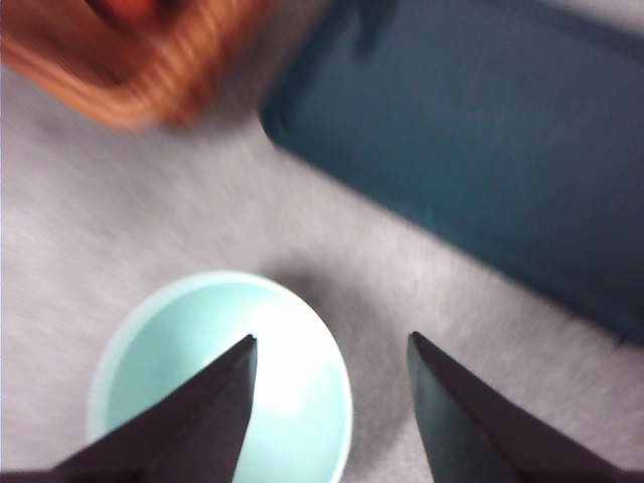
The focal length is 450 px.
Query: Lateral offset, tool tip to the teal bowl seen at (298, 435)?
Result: left by 1.7 cm
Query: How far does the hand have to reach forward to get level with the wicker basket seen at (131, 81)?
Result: 23.0 cm
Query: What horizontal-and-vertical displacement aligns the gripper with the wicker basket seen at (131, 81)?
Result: left by 13.8 cm, up by 6.1 cm
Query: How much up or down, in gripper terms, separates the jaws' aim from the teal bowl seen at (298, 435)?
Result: down by 11.0 cm
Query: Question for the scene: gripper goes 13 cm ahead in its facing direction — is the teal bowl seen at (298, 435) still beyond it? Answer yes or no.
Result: no
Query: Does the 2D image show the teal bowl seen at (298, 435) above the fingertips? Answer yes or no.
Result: no
